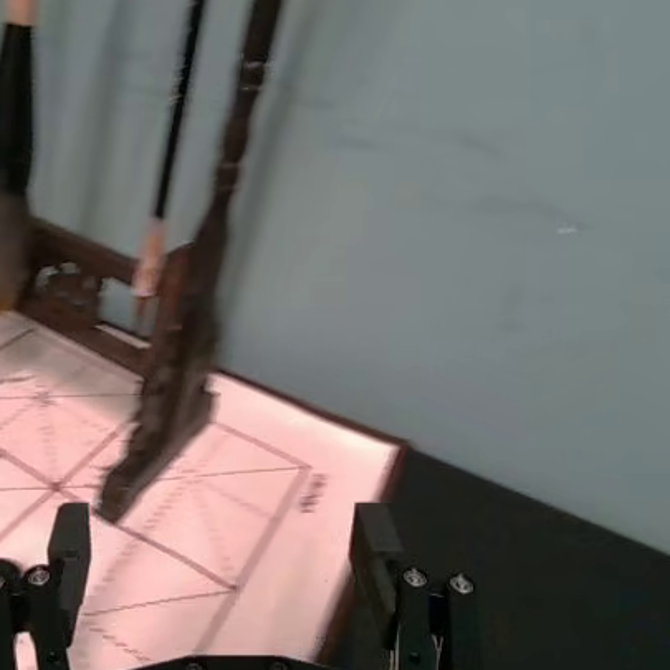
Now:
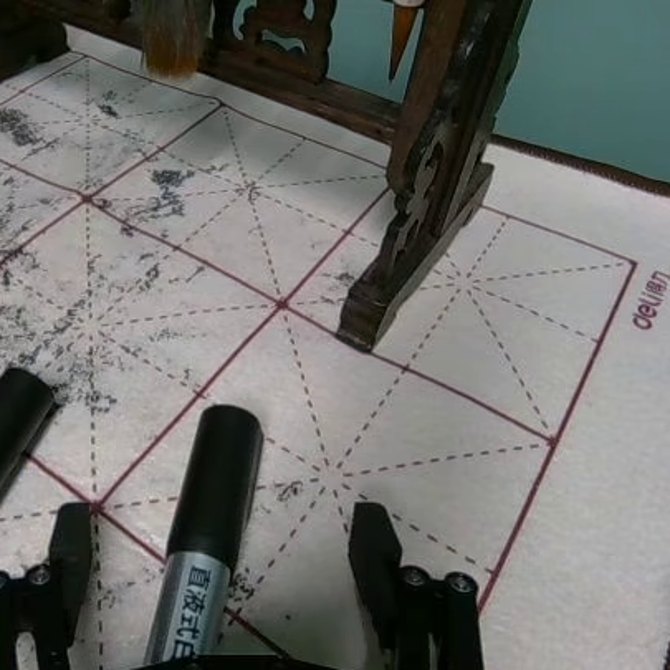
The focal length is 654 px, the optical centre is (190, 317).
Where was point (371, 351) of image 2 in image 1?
[115, 523]
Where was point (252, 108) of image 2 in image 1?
[50, 336]
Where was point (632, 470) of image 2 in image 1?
[283, 609]
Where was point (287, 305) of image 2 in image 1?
[59, 487]
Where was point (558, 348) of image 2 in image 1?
[248, 524]
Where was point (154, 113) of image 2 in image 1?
out of view
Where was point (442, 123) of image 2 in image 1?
[162, 369]
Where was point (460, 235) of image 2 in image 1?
[191, 442]
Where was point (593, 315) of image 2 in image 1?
[274, 502]
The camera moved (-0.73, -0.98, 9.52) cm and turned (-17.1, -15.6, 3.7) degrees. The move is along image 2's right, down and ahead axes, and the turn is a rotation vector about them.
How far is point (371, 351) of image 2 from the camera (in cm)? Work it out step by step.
Same point in image 1: (115, 523)
Lens distortion: small
Without the rotation = (115, 523) rotated by (17.1, 15.6, -3.7) degrees = (302, 320)
Shift in x = 302 − 371 = -69 px
Pixels from centre = 302 − 190 = 112 px
Depth = (focal length × move right − pixels from centre × move ahead) / shift = (654 × (-0.73) − 112 × 9.52) / (-69) = (-477.42 − 1066.24) / (-69) = -1543.66 / (-69) = 22.4 cm
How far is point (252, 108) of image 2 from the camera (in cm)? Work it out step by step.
Same point in image 1: (50, 336)
Lens distortion: small
Without the rotation = (50, 336) rotated by (17.1, 15.6, -3.7) degrees = (225, 140)
Shift in y = 140 − 108 = 32 px
Pixels from centre = 140 − 317 = -177 px
Depth = (focal length × move down − pixels from centre × move ahead) / shift = (654 × (-0.98) − (-177) × 9.52) / 32 = (-640.92 − (-1685.04)) / 32 = 1044.12 / 32 = 32.6 cm
